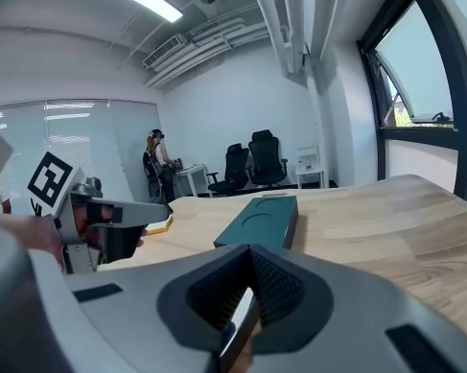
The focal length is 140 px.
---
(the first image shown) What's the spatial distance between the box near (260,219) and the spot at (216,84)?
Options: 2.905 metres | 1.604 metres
2.905 metres
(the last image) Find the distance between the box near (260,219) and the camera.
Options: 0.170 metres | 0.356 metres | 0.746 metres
0.356 metres
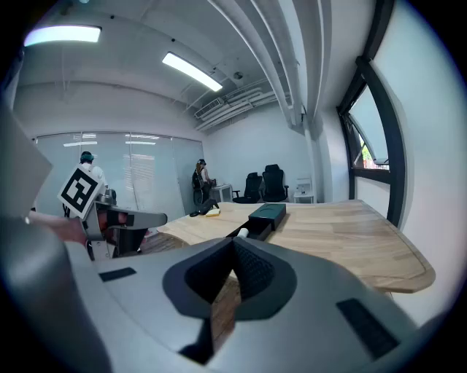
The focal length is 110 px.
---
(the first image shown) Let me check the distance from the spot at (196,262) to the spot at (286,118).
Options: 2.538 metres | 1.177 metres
2.538 metres
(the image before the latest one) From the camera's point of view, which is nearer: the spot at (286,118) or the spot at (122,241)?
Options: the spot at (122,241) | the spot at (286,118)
the spot at (122,241)
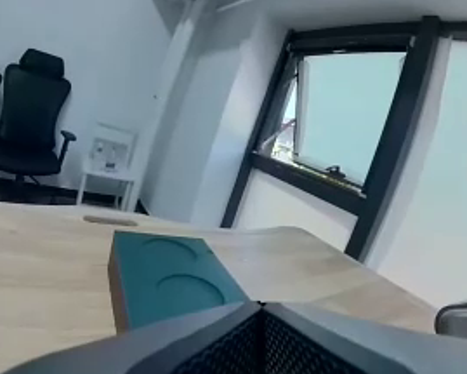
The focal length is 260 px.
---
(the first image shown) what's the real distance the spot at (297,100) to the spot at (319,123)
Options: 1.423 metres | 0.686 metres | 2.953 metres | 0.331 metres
0.686 metres
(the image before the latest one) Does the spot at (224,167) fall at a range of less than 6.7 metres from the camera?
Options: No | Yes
Yes
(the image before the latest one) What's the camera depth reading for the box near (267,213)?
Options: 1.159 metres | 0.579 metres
0.579 metres
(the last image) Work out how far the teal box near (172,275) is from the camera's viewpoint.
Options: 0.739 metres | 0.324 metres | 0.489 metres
0.324 metres
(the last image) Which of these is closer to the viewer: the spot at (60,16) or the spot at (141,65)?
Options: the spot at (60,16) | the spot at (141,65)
the spot at (60,16)
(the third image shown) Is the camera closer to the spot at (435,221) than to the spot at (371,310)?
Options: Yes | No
No
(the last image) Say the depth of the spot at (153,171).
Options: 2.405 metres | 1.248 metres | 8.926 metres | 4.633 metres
2.405 metres
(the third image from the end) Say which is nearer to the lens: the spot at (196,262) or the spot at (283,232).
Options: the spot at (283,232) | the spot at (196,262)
the spot at (196,262)
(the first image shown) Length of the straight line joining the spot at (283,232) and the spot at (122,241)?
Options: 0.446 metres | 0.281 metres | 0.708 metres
0.281 metres
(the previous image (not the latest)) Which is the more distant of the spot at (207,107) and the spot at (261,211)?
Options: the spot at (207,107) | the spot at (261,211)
the spot at (207,107)
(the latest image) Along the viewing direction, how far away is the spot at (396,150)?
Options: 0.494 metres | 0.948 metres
0.948 metres
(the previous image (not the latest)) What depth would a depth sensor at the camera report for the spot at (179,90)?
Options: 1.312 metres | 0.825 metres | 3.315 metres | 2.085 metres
2.085 metres
